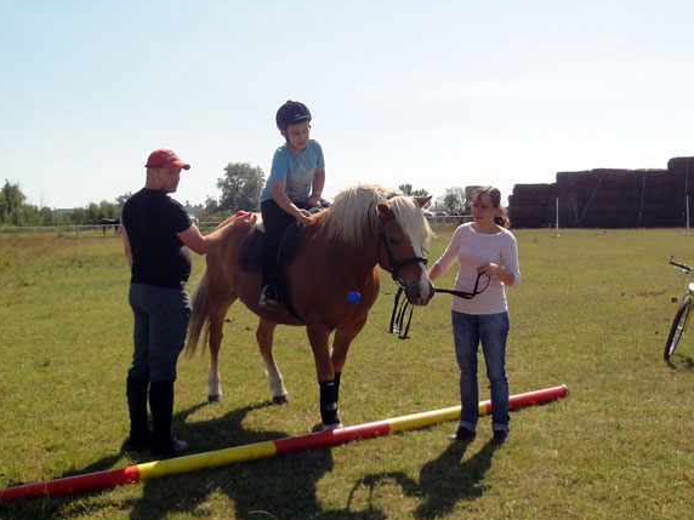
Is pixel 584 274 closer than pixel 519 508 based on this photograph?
No

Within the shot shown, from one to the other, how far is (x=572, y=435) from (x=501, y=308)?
122 centimetres

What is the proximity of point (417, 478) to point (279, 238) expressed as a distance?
94.3 inches

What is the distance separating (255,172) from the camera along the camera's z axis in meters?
66.1

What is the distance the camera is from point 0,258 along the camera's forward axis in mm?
24935

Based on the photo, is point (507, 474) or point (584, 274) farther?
point (584, 274)

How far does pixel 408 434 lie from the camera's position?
5.79 metres

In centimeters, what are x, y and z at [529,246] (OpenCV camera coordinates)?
(758, -57, 2716)

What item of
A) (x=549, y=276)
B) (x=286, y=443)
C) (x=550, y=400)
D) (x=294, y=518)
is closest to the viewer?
(x=294, y=518)

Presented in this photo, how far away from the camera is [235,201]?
200ft

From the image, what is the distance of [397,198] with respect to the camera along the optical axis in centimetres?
531

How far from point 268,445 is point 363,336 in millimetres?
5246

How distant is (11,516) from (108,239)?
3834 centimetres

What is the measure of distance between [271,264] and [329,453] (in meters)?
1.73

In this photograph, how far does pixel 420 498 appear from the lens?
449cm

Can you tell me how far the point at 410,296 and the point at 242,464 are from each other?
1830 mm

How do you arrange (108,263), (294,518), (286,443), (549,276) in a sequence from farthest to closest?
(108,263) > (549,276) > (286,443) > (294,518)

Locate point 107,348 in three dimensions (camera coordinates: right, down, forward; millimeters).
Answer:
(-3455, 1264, 9785)

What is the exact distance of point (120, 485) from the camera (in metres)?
4.79

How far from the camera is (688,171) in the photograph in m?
39.1

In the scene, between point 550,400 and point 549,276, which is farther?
point 549,276

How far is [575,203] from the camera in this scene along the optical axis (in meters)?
41.4

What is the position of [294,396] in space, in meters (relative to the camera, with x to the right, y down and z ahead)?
(-0.56, 1.46, 7.25)
